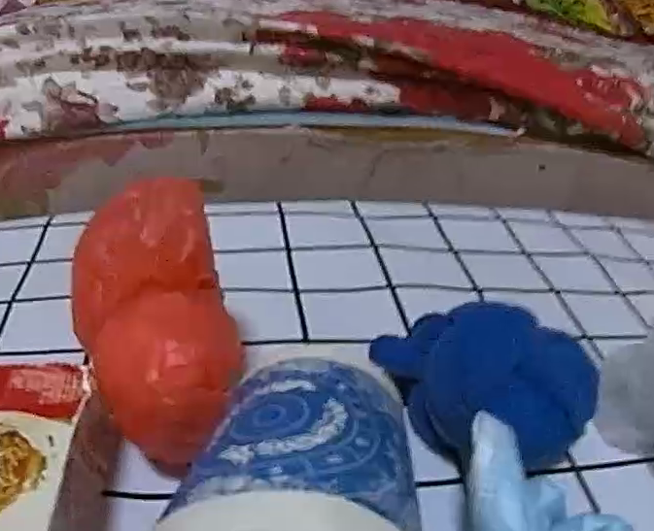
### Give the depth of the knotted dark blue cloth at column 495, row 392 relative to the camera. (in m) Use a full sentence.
The camera is separated from the knotted dark blue cloth at column 495, row 392 by 0.170 m.

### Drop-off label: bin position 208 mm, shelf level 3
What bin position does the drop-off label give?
The label gives a bin position of 208 mm.

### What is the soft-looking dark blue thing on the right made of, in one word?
Fabric

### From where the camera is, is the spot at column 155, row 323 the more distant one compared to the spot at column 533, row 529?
Yes.

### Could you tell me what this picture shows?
A bundled orange-red item, a blue and white patterned cylinder and a dark blue bundle sit on a white surface with a black grid, with patterned fabric behind them.

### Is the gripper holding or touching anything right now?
Can't tell for sure

